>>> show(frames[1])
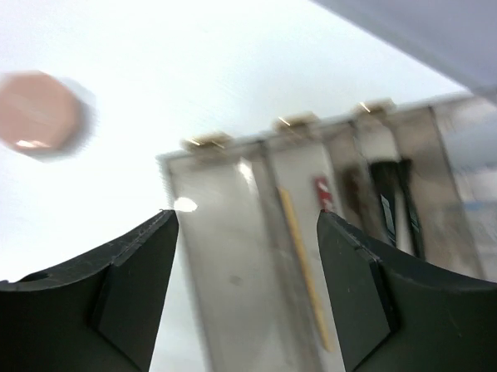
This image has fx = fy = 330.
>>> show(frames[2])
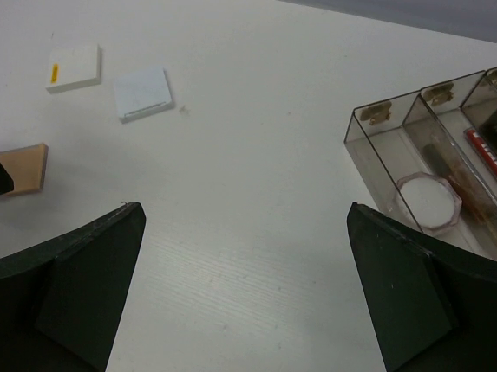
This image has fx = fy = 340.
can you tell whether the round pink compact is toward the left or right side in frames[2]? Right
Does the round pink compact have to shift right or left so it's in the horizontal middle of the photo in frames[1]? Right
